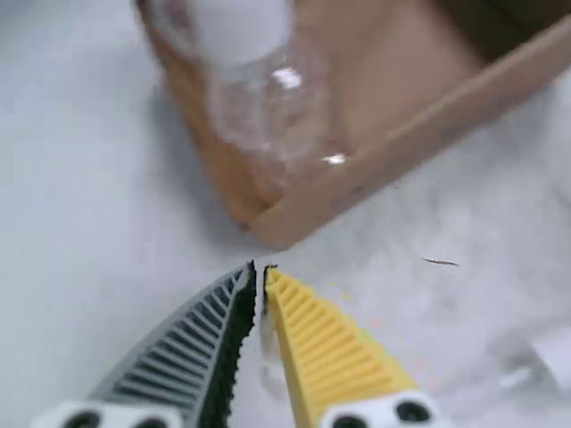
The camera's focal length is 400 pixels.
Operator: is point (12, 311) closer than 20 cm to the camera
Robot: no
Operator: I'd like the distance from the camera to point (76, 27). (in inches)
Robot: I'd estimate 13.6 in.
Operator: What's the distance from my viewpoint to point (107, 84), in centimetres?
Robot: Around 30.8 cm.
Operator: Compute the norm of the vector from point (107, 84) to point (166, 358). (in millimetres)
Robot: The distance is about 276 mm.
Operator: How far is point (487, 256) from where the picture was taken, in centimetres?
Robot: Roughly 20.0 cm.
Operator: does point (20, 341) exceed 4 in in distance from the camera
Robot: yes
